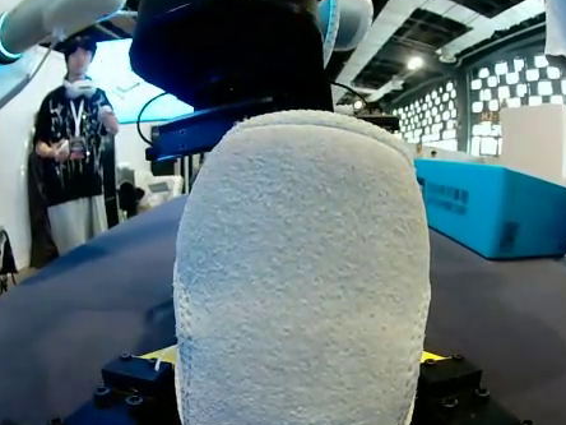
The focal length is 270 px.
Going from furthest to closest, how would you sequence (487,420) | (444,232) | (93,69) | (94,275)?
(93,69) → (444,232) → (94,275) → (487,420)

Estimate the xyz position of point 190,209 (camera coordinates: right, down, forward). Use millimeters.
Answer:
(-22, -1, 62)

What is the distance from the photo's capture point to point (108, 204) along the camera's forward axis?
2.461 meters

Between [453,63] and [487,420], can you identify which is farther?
[453,63]

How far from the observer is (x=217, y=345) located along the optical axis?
0.166 feet

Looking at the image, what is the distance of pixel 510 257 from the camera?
1.015 feet

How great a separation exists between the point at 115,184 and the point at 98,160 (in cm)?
180.3

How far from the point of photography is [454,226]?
40.8 cm

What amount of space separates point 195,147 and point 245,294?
9.7 centimetres

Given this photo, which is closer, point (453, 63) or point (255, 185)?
point (255, 185)

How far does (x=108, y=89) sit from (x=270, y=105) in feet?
6.629

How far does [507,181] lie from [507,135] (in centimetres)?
600.2

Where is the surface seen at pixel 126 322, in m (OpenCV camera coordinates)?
(-0.123, 0.081, 0.171)

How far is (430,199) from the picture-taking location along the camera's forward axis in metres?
0.497

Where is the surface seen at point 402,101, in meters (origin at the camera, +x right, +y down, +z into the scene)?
(3.378, -3.308, 6.777)

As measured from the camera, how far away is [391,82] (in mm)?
6431

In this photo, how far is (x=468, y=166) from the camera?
37.0 cm

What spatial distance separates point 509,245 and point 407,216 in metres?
0.409

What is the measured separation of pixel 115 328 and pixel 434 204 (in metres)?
0.549

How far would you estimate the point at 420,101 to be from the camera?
629.9 centimetres

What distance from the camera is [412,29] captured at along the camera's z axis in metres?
4.334

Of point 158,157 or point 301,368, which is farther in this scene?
point 158,157

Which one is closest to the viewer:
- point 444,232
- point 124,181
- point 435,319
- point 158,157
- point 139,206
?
point 158,157
